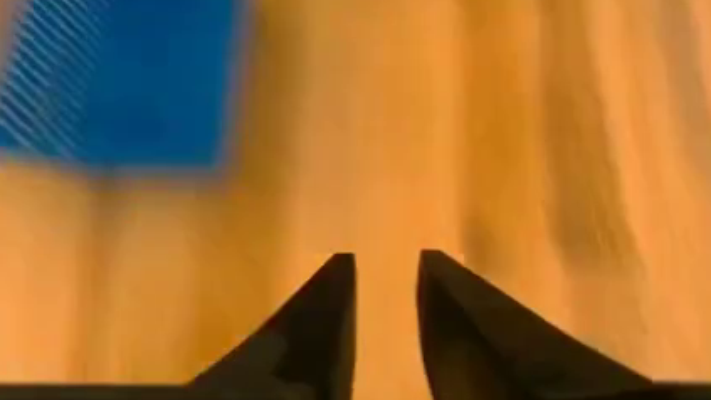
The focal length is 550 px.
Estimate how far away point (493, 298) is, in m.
0.08
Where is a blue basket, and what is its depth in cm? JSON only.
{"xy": [111, 98], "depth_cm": 28.6}
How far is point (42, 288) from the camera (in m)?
0.26
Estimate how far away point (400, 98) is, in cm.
27.1
